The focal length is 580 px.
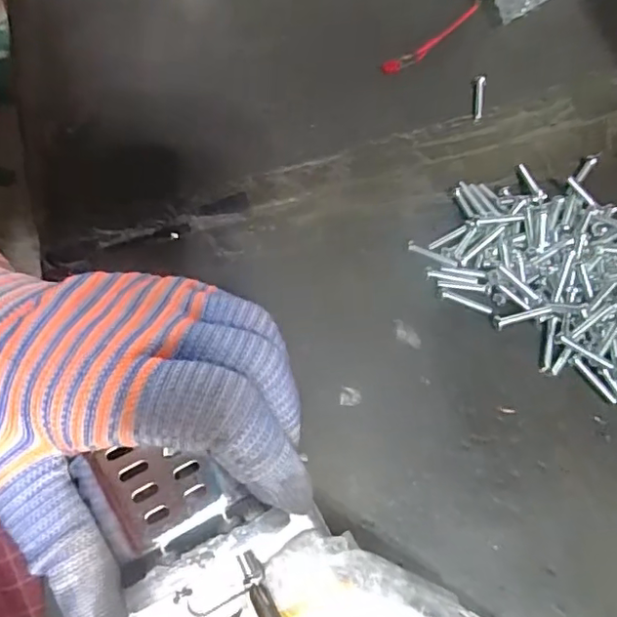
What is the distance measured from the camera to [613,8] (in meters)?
0.316

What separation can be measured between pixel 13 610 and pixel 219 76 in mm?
291

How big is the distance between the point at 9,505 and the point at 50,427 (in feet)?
0.091

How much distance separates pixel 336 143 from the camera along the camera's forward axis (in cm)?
27.8

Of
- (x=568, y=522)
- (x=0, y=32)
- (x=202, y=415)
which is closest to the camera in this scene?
(x=202, y=415)

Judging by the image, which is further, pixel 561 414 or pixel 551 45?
pixel 551 45

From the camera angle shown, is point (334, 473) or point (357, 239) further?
point (357, 239)

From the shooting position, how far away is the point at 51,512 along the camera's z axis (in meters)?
0.170

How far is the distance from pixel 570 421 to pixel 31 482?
0.191 metres

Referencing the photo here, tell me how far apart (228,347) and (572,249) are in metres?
0.147

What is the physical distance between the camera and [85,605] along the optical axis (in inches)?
6.42

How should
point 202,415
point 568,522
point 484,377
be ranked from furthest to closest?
1. point 484,377
2. point 568,522
3. point 202,415

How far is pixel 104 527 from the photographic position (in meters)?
0.176

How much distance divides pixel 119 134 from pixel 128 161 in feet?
0.058

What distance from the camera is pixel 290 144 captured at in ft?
0.911

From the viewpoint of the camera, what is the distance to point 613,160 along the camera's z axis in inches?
10.68

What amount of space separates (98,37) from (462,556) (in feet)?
1.008

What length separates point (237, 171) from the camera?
0.273 m

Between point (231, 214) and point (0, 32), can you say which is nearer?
point (231, 214)

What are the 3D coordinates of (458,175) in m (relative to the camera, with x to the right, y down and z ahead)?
(0.070, -0.062, 0.271)

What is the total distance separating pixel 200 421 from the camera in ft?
0.518

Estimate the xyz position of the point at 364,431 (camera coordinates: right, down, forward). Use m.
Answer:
(0.022, 0.047, 0.224)

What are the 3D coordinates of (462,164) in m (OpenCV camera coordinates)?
(0.073, -0.068, 0.273)
